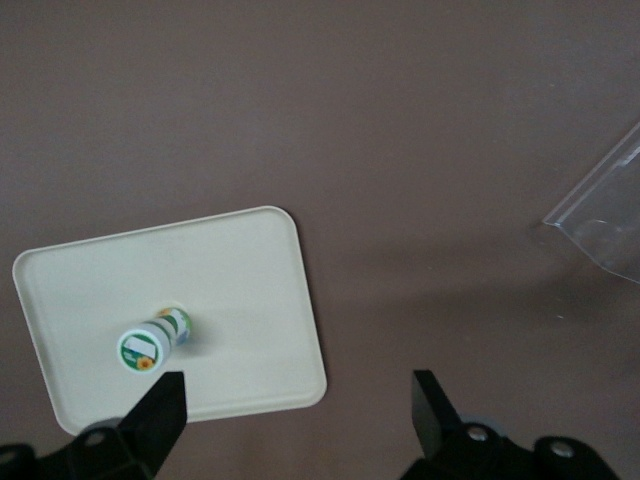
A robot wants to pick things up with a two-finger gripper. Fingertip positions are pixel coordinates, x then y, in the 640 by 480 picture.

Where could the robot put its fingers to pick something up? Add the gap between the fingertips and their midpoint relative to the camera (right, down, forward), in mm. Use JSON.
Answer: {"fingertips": [[132, 317], [174, 364]], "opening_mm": 75, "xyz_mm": [-205, 120, 458]}

